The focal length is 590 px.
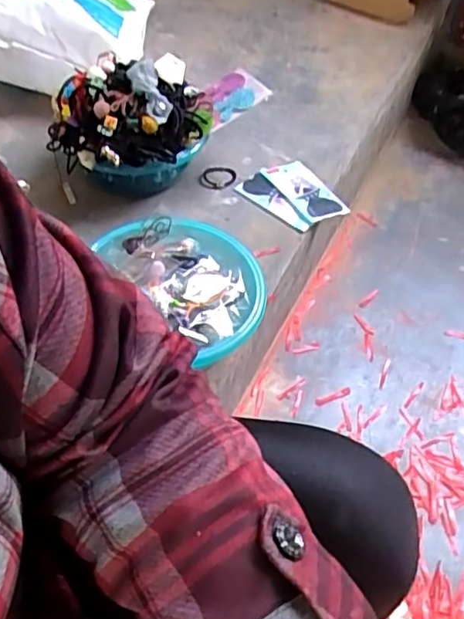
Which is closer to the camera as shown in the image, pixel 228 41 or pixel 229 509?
pixel 229 509

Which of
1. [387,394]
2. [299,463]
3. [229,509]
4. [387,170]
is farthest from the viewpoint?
[387,170]

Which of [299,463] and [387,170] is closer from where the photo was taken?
[299,463]

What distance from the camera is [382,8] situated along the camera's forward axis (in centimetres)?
136.1

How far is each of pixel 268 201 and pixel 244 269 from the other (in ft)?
0.752

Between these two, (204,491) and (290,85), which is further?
(290,85)

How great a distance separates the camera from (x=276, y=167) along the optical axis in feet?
3.239

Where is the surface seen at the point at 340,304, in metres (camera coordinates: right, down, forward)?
(0.192, -0.008, 1.070)

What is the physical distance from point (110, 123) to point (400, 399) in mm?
592

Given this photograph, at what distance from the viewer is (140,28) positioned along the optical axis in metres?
1.182

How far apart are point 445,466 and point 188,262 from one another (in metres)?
0.485

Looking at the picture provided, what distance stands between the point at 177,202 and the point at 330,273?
13.89 inches

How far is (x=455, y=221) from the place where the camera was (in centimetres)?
122.0

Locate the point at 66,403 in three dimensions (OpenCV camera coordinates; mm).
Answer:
(-75, 42, 264)

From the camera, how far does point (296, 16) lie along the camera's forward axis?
1387 millimetres

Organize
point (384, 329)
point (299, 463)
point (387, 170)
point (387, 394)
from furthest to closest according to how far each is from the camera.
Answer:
point (387, 170), point (384, 329), point (387, 394), point (299, 463)

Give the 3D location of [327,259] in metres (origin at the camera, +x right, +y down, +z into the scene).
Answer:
(0.178, -0.091, 1.127)

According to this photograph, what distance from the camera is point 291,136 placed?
1048mm

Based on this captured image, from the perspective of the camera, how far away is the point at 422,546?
2.557 ft

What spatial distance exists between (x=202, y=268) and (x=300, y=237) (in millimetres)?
211

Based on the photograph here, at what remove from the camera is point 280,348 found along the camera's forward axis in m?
0.989

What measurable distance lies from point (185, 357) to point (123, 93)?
1.985ft
